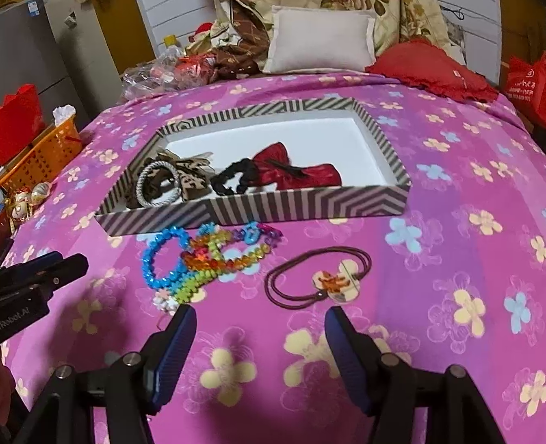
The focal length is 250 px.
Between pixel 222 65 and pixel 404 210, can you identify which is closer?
pixel 404 210

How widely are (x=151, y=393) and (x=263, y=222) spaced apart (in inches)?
7.11

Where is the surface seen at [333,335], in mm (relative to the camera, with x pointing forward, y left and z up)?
(97, -27, -48)

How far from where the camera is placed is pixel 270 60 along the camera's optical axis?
0.796 m

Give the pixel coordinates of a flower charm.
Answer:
[322,280]

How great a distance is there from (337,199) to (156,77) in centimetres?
105.5

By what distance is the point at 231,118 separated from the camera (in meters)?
0.373

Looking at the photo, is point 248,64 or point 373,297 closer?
point 373,297

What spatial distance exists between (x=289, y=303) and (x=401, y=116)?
1.236ft

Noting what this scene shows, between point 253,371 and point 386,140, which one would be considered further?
point 386,140

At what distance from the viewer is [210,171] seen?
28.5cm

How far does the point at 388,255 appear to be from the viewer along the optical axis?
0.606 feet

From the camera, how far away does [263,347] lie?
14.9 centimetres

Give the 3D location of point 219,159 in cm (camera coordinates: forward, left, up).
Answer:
(32.3, 7.0, 8.6)

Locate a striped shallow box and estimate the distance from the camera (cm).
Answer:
(302, 207), 20.9 cm

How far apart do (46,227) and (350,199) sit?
19.26 inches

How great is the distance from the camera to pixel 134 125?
573mm

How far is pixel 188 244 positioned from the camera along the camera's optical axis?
0.206m

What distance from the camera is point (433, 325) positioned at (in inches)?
5.40

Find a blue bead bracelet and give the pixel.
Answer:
(159, 260)
